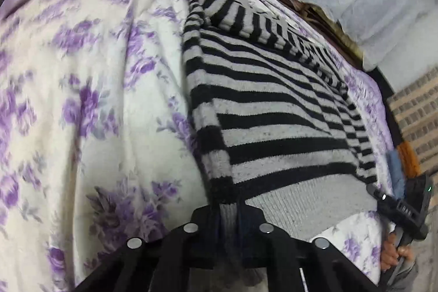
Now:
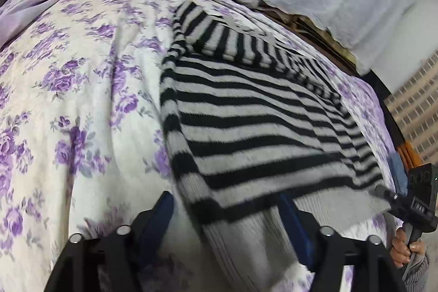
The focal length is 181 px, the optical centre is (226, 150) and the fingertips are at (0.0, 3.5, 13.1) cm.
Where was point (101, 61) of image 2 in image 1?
[117, 23]
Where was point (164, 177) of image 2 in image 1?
[179, 143]
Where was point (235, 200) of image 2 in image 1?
[249, 175]
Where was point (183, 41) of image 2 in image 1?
[201, 12]
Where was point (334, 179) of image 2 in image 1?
[341, 165]
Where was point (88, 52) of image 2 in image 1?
[103, 14]
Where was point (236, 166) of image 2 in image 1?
[252, 139]
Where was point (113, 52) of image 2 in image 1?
[130, 16]
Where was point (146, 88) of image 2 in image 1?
[162, 53]
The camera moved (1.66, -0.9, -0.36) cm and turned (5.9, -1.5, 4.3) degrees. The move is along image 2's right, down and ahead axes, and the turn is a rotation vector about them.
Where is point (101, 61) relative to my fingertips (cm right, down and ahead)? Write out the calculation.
In image 1: (117, 23)
Lens distortion: large, but it has little effect on this depth
Corrected for the turn = (117, 23) rotated by (-5.9, 1.5, -4.3) degrees = (122, 58)
Shift in x = 122 - 101 = 21 px
Pixels from centre = 122 - 226 = -104 px
Depth = (focal length * move right - pixels from centre * move ahead) / shift = (181 * 1.66 - (-104) * (-0.36)) / 21 = (300.46 - 37.44) / 21 = 263.02 / 21 = 12.5 cm
Right of the camera: about -11.9 cm
Down from the camera: about -8.5 cm
From the fingertips = (right, down, depth) - fingertips = (-11.9, -8.5, 12.5) - (0.0, 3.5, 13.1) = (-11.9, -12.0, -0.6) cm
Is that point where the fingertips would close? no
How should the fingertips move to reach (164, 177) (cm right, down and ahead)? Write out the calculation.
In image 1: (179, 143)
Lens distortion: too large to triangulate
Depth by eye: about 11.2 cm
Right of the camera: about -4.1 cm
Down from the camera: about 1.8 cm
From the fingertips = (right, down, depth) - fingertips = (-4.1, 1.8, 11.2) - (0.0, 3.5, 13.1) = (-4.1, -1.7, -1.9) cm
Is that point where the fingertips would close? no
